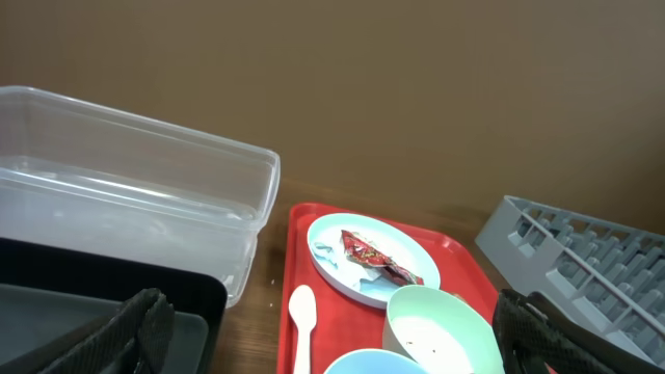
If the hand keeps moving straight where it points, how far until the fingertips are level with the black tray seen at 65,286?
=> ~14.4 cm.
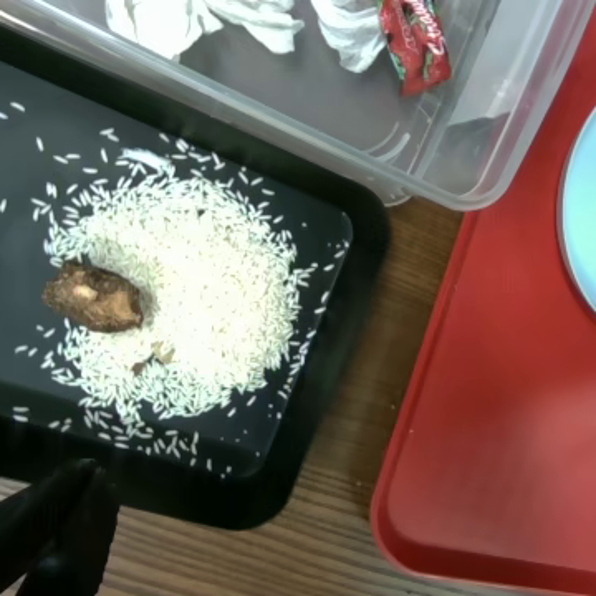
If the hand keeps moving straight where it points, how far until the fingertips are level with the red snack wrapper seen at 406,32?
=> ~21.9 cm.
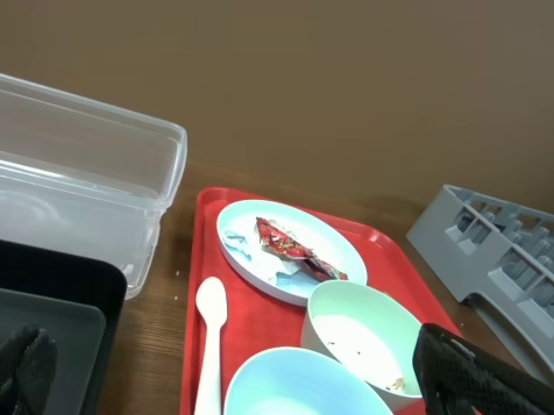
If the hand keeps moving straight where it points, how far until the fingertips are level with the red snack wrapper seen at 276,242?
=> ~27.1 cm.
